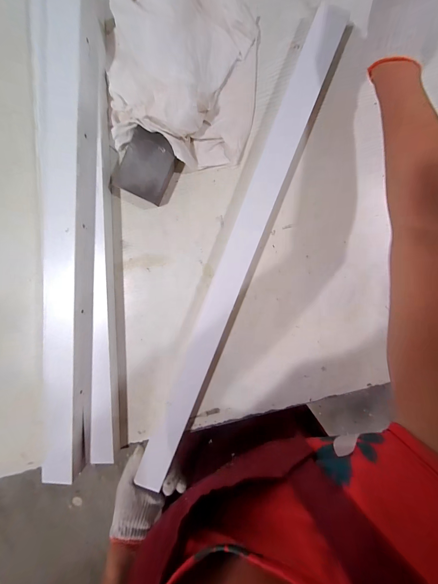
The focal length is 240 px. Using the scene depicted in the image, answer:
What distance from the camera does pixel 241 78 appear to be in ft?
1.117

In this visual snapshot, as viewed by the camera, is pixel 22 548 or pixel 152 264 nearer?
pixel 152 264

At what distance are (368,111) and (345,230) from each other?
7.29 inches

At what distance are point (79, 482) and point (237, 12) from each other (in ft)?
7.178

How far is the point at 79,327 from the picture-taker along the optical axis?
38.0cm

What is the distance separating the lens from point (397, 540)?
0.134 metres

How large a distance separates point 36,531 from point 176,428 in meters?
2.085

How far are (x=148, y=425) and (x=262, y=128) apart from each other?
0.522 metres

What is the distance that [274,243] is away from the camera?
0.381 metres

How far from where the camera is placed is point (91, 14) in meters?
0.305

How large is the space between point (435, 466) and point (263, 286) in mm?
286

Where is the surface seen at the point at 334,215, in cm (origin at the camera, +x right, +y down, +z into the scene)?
(18.6, -12.5, 37.3)

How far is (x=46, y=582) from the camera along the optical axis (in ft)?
5.747

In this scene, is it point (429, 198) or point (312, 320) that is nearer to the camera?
point (429, 198)

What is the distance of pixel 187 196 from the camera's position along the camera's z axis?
37.6 centimetres

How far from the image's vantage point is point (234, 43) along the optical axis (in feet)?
1.061

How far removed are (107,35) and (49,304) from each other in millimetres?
411

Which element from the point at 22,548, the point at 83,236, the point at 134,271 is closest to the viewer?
the point at 83,236

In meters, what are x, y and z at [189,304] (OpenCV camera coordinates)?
(-0.049, 0.018, 0.402)

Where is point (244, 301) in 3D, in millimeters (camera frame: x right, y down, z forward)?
(42, 13, 400)

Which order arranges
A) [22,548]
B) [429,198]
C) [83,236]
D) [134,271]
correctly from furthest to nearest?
[22,548] → [134,271] → [83,236] → [429,198]

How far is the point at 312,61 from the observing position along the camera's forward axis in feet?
1.019

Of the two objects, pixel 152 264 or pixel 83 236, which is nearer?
pixel 83 236
